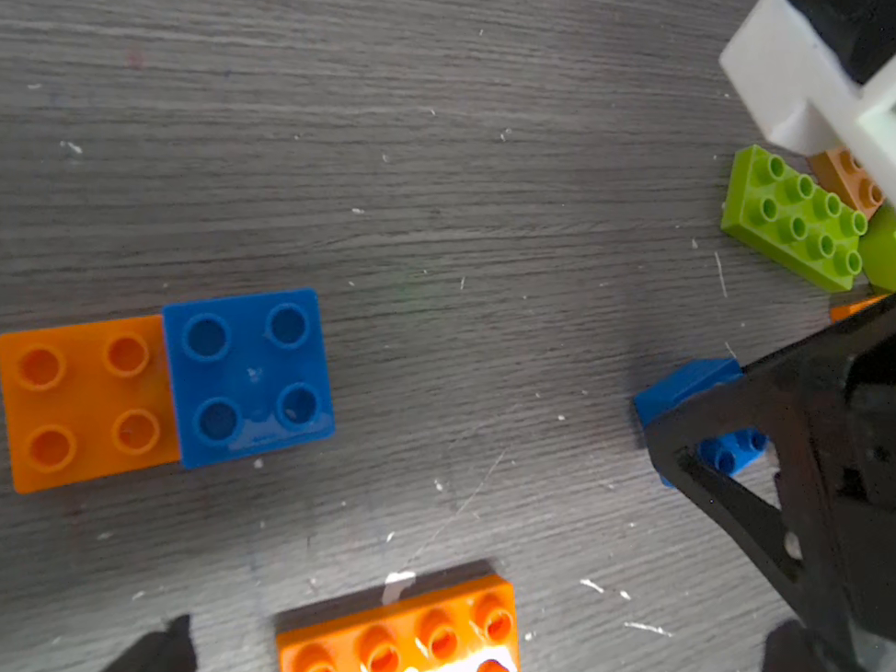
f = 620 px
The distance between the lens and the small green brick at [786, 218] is 9 inches.
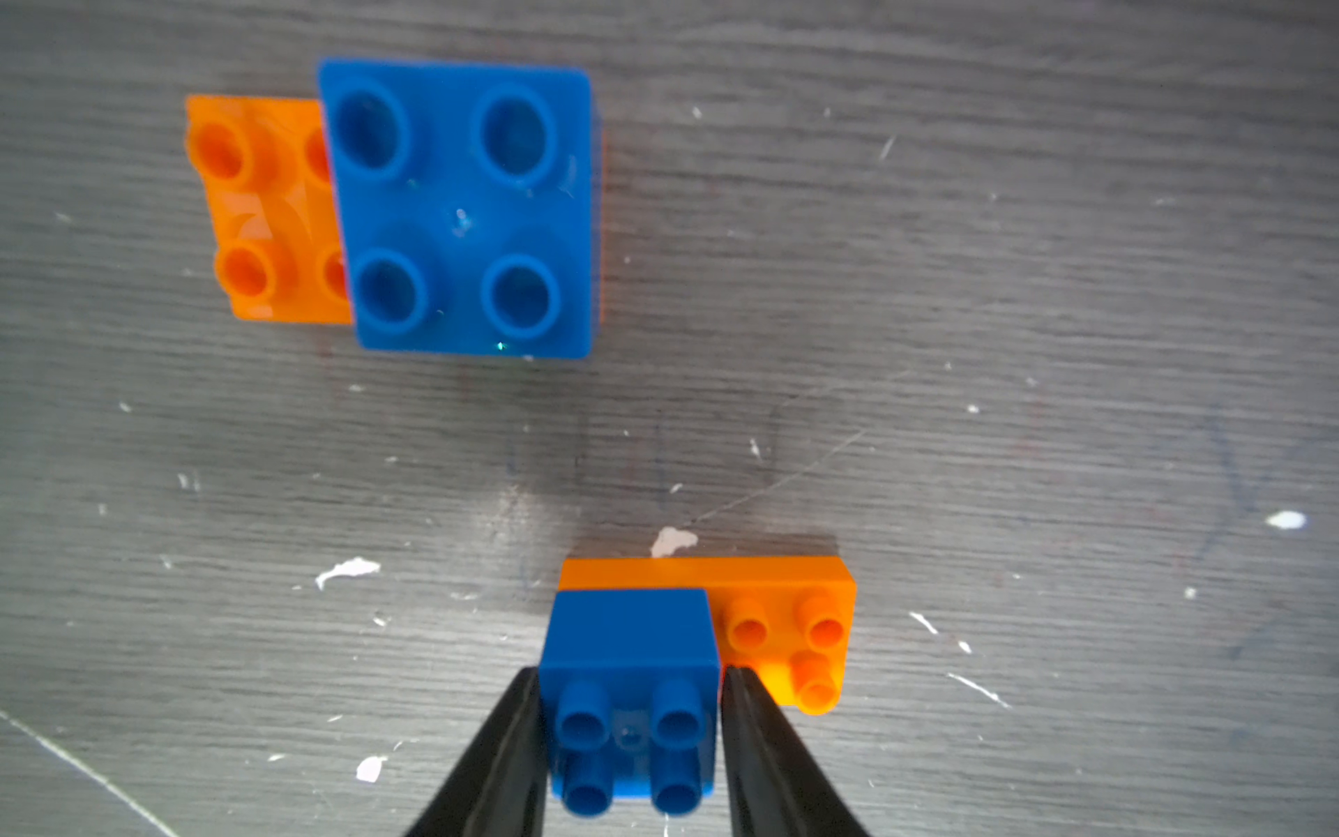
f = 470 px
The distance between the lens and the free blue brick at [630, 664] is 3 inches.
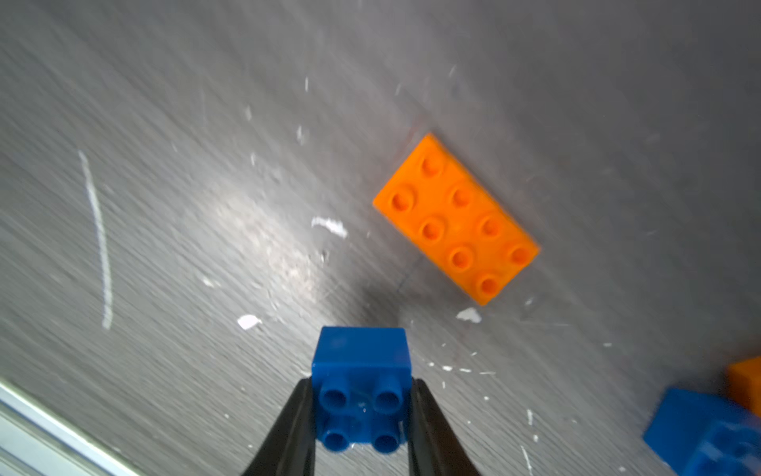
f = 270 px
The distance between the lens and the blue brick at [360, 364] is 3 inches.
